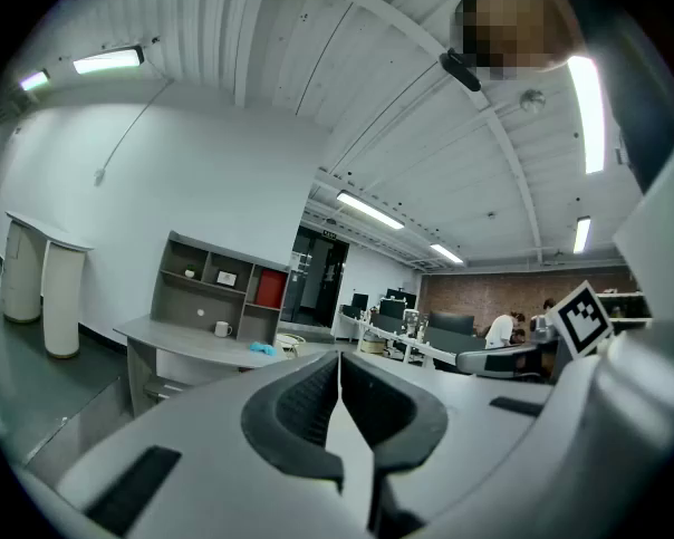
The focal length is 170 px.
the desk at (189, 343) camera distance = 0.7 m
range the desk at (189, 343) to pixel (292, 267) = 3.5 m
pixel (485, 196) camera depth = 1.8 m
distance from camera to pixel (307, 327) = 4.1 m
pixel (258, 358) vs pixel (487, 315) nearer = pixel (258, 358)
distance from pixel (258, 358) to pixel (344, 288) = 3.7 m
sensor-to-pixel (373, 247) distance = 4.6 m
depth at pixel (292, 267) = 4.1 m
